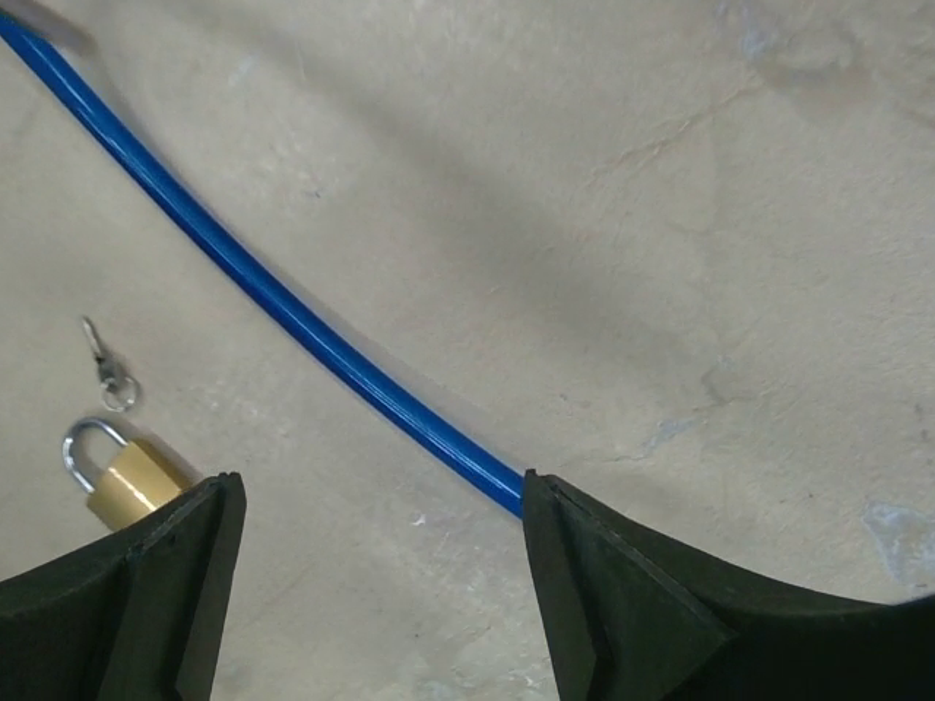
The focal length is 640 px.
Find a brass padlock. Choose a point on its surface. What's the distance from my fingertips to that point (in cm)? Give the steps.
Where the fingertips would meet: pixel (383, 471), depth ≈ 14.8 cm
Brass padlock: pixel (140, 482), depth ≈ 25.3 cm
Ahead = object depth − fingertip depth = 25.3 − 14.8 = 10.5 cm
Right of the fingertips ≈ -9.8 cm
Down from the fingertips ≈ 2.3 cm
Total distance = √(ahead² + right² + down²) = √(10.5² + (-9.8)² + 2.3²) = 14.5 cm
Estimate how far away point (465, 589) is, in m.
0.236
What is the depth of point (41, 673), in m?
0.061
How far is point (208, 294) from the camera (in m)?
0.252
